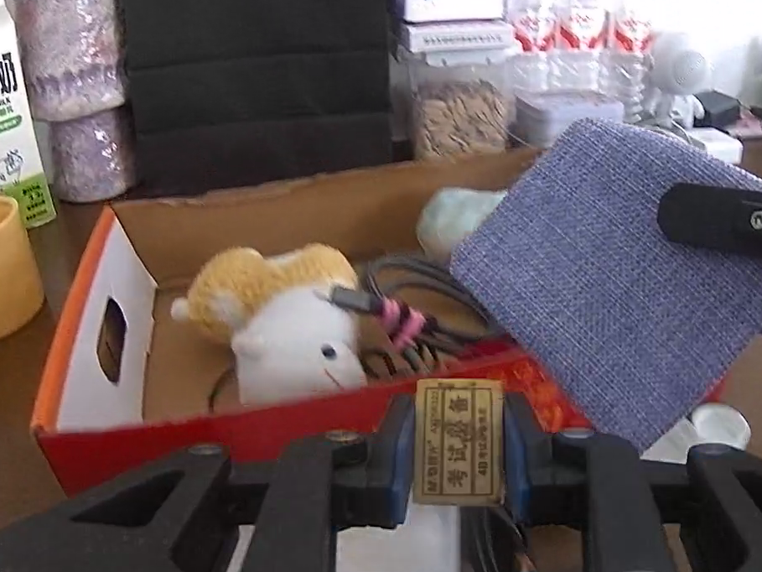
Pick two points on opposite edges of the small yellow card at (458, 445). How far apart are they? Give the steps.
Actual span ≈ 2.6 cm
Edges: (457, 506), (460, 379)
Apparent span = √((460 − 457)² + (506 − 379)²) = 127 px
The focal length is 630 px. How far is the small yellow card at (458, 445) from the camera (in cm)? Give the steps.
Distance = focal length × actual span ÷ apparent span = 630 × 2.6 ÷ 127 = 12.9 cm
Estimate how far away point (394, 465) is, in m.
0.100
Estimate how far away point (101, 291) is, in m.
0.305
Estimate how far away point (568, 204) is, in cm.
20.5
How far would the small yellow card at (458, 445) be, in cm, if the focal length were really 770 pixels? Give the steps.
Distance = focal length × actual span ÷ apparent span = 770 × 2.6 ÷ 127 = 15.8 cm
